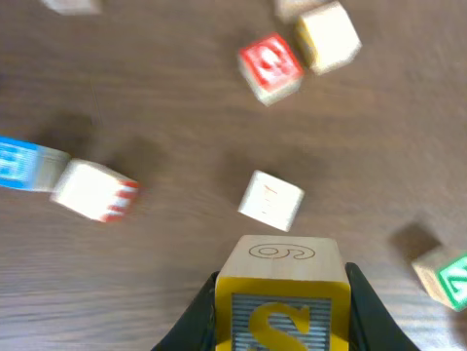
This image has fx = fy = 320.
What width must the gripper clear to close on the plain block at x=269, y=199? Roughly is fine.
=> 4 centimetres.
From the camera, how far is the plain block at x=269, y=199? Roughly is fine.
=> 21 centimetres.
